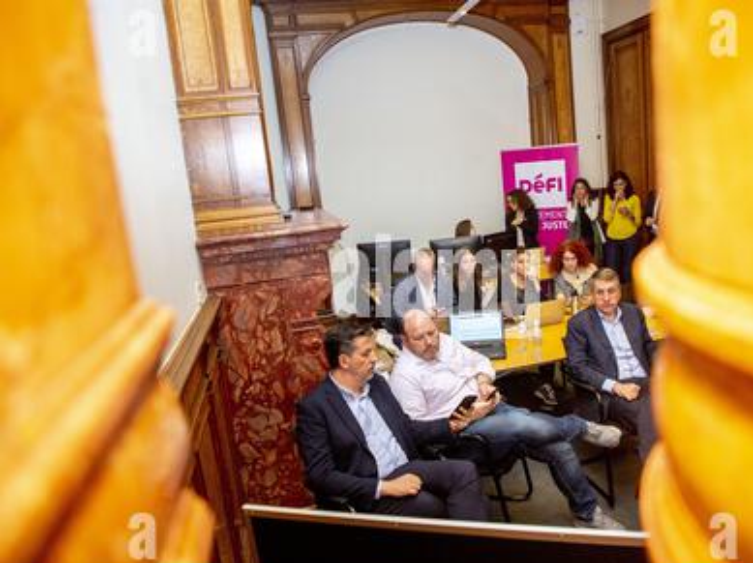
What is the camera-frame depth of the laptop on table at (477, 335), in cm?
422.7
